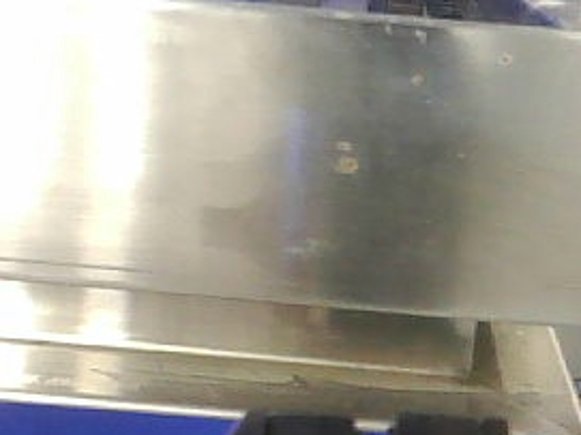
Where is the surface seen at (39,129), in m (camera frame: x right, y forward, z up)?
(-0.055, 0.239, 0.019)

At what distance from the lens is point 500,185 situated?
237 millimetres

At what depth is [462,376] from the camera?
0.898 ft

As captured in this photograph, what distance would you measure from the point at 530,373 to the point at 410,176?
0.235ft

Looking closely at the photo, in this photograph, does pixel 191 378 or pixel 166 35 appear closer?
pixel 166 35

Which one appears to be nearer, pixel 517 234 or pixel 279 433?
pixel 279 433

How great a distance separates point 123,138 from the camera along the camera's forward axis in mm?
239

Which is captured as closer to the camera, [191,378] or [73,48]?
[73,48]

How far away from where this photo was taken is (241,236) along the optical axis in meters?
0.24

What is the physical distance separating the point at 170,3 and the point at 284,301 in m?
0.07

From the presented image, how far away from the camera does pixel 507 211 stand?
23.9 cm

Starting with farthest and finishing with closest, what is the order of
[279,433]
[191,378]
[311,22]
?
[191,378] → [311,22] → [279,433]

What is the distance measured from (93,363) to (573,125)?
0.431ft

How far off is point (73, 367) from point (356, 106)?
0.10 meters

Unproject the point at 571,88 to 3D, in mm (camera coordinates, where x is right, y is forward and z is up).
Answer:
(61, 229, 28)

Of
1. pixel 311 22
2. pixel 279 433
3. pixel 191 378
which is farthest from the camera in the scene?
pixel 191 378

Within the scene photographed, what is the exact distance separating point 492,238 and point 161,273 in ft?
0.25

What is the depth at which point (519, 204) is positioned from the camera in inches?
9.39

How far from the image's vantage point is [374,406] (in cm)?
27.3

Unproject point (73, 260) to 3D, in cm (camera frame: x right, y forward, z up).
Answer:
(-5.0, 24.8, -1.0)

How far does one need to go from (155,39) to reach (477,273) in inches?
3.52

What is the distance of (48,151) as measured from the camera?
0.789ft

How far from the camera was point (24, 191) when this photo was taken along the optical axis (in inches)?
9.62
